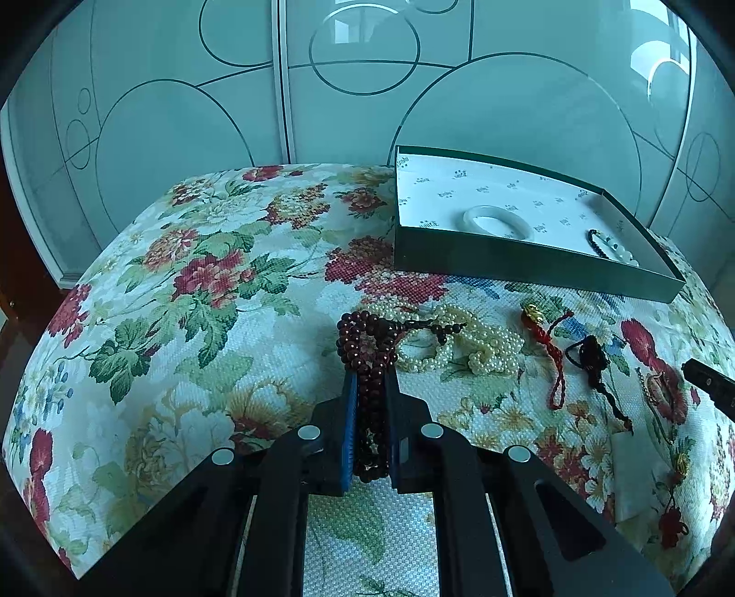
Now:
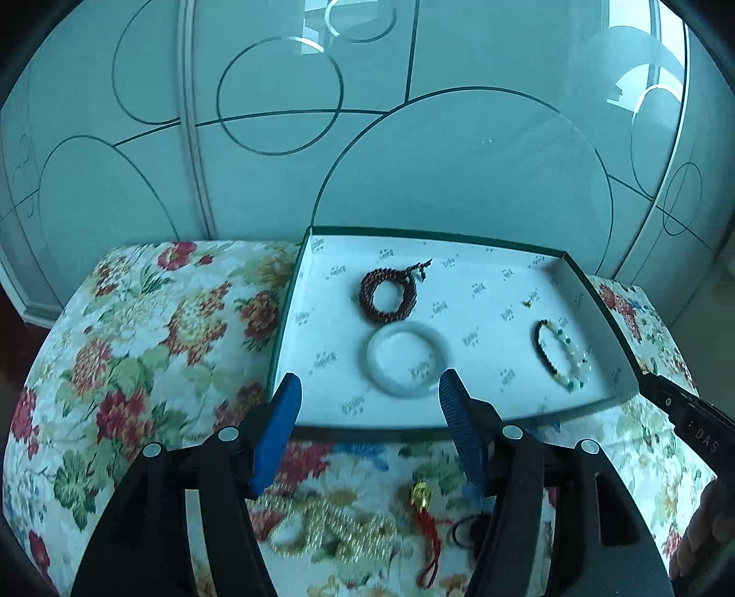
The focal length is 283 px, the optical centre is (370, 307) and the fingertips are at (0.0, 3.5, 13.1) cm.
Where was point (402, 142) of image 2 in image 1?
[467, 91]
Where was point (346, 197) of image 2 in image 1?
[421, 134]
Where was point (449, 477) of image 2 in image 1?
[550, 311]
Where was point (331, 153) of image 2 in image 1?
[409, 97]
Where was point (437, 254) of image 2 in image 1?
[501, 179]
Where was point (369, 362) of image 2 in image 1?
[466, 226]
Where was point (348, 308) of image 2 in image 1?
[438, 200]
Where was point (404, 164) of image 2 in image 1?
[469, 109]
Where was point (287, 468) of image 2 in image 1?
[408, 292]
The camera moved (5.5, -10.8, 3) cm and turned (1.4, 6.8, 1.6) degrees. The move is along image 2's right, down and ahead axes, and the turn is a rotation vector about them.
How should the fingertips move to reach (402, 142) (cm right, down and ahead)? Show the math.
Match in image 1: (467, 91)
Lens distortion: too large to triangulate
Estimated depth ≈ 28.0 cm
Right of the camera ≈ 3.6 cm
Down from the camera ≈ -18.7 cm
Offset = (right, down, depth) - fingertips = (3.6, -18.7, 28.0) - (0.0, 3.5, 13.1) = (3.6, -22.2, 14.9) cm
Between the fingers? no
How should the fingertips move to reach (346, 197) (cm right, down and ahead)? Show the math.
Match in image 1: (421, 134)
Lens distortion: too large to triangulate
Estimated depth ≈ 33.0 cm
Right of the camera ≈ -3.0 cm
Down from the camera ≈ -13.5 cm
Offset = (right, down, depth) - fingertips = (-3.0, -13.5, 33.0) - (0.0, 3.5, 13.1) = (-3.0, -17.0, 19.9) cm
Between the fingers? no
